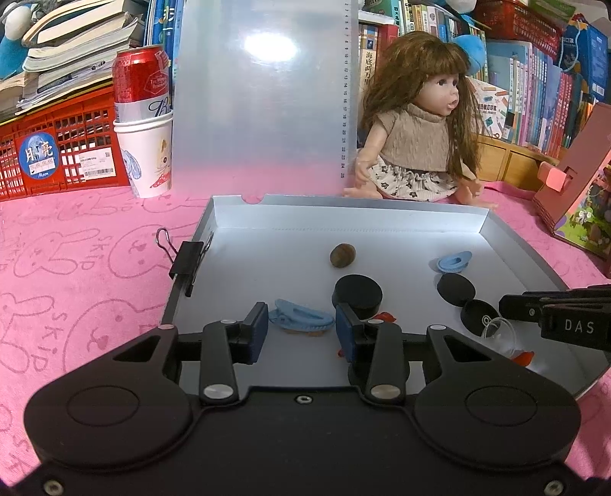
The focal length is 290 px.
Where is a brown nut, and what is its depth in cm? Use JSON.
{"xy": [342, 256], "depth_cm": 21.7}
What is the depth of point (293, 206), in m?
0.253
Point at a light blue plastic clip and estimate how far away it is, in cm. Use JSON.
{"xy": [301, 320], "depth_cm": 16.5}
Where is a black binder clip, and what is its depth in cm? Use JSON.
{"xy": [187, 263], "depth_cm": 16.3}
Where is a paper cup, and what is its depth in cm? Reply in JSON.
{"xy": [146, 129], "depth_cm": 26.0}
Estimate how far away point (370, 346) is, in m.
0.094
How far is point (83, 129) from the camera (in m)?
0.285
